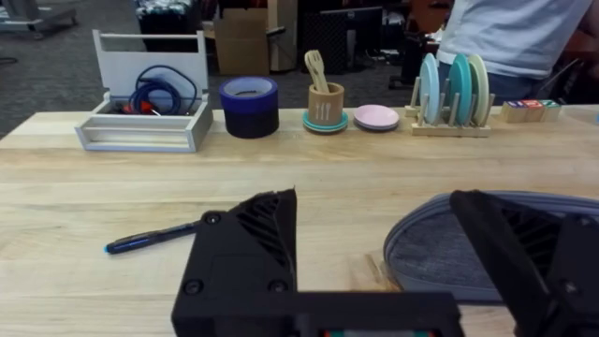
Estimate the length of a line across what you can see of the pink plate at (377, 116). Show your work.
Actual size ≈ 7.5 cm
Edge pixels: (355, 116), (398, 116)
Size in the image = 398 - 355 = 43 px
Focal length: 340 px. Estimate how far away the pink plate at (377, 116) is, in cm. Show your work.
Distance = focal length * actual size / size in the image = 340 * 7.5 / 43 = 59.3 cm
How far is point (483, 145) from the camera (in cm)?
54.6
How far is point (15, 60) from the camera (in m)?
3.629
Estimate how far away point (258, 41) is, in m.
2.995
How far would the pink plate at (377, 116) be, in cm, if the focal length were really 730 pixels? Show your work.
Distance = focal length * actual size / size in the image = 730 * 7.5 / 43 = 127.3 cm
